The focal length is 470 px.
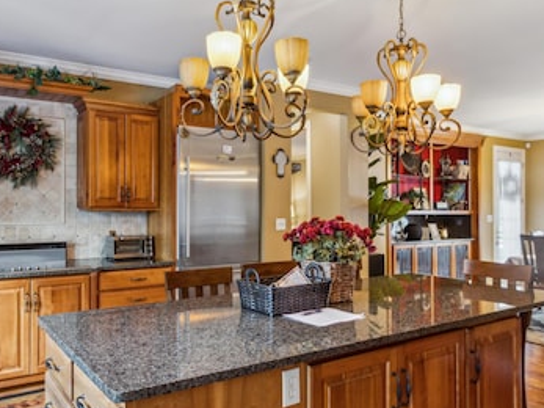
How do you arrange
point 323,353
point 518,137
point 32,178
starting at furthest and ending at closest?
point 518,137 > point 32,178 > point 323,353

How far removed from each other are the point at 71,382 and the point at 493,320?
176cm

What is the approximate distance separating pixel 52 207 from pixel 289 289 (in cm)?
286

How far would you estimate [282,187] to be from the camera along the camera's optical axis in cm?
465

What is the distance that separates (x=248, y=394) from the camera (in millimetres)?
1364

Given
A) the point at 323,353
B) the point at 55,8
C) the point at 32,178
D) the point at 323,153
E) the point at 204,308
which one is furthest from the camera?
the point at 323,153

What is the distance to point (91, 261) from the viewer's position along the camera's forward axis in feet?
13.1

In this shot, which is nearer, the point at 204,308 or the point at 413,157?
the point at 204,308

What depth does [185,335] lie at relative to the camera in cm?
164

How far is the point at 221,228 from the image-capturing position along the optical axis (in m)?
4.20

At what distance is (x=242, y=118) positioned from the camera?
6.98ft

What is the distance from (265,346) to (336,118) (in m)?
4.17

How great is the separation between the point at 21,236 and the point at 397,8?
3.38m

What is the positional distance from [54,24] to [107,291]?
6.64 ft

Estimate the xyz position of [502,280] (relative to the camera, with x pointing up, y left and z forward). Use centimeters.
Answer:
(-44, -130, 286)

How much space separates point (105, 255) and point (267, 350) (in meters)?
3.07

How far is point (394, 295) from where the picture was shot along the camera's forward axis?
2476 millimetres

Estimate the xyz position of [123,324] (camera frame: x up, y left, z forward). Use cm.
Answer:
(-47, 59, 177)

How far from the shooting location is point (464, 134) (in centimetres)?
752

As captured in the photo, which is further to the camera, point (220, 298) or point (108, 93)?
point (108, 93)

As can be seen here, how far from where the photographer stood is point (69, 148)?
4071 mm

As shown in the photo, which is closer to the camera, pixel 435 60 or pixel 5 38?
pixel 5 38

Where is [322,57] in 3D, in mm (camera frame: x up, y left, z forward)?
(1256, -409, 4192)
